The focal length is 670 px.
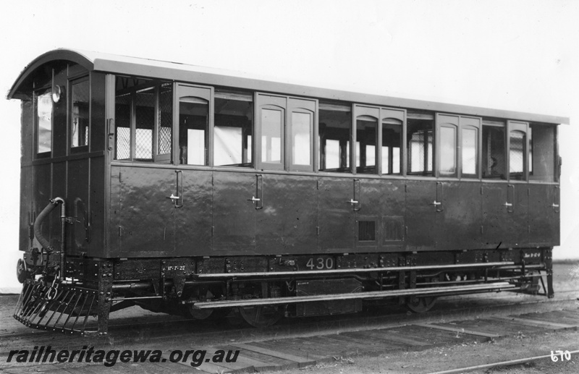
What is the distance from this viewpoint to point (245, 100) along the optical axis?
929cm

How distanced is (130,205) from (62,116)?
1.88 m

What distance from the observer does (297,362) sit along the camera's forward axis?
24.6ft

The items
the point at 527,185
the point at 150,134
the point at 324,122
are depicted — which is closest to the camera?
the point at 150,134

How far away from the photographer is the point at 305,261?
32.7 ft

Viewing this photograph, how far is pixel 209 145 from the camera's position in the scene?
888 centimetres

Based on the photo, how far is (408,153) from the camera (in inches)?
437

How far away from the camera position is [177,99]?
337 inches

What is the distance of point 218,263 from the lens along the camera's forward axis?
9055 mm

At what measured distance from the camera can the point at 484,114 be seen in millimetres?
11922

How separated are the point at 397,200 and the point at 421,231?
0.75 m

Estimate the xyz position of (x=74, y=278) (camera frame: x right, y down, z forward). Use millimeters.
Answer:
(-2761, 1179, 8586)

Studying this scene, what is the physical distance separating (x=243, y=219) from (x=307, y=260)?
4.58 ft

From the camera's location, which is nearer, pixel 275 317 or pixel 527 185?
pixel 275 317

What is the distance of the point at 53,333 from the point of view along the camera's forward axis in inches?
364

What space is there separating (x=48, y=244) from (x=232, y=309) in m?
2.70

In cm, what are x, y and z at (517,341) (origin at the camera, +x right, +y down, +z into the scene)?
(321, 216, 940)

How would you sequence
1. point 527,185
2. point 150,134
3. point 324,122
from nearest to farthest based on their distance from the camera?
point 150,134 < point 324,122 < point 527,185

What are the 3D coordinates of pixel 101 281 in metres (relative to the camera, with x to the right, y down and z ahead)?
(-2.26, 1.13, 8.06)

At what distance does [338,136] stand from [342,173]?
2.38 feet

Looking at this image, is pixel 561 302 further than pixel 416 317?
Yes

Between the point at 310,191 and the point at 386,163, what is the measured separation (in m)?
1.68

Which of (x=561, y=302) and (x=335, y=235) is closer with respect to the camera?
(x=335, y=235)
